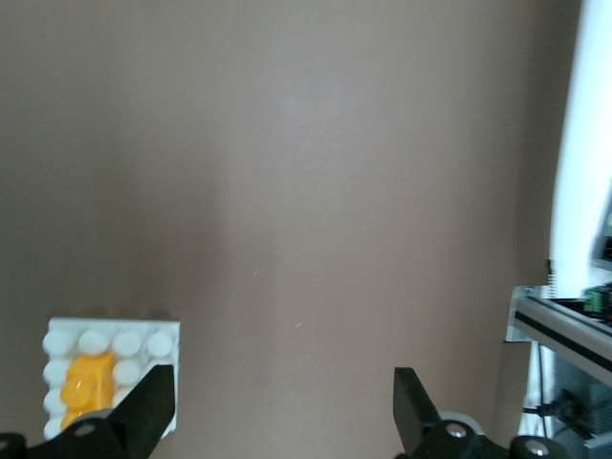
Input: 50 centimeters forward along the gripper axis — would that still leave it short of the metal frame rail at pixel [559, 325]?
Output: No
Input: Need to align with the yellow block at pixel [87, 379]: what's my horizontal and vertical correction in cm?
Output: left by 19.6 and down by 8.9
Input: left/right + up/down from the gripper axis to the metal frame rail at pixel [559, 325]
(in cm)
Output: right by 27.4 and down by 5.4
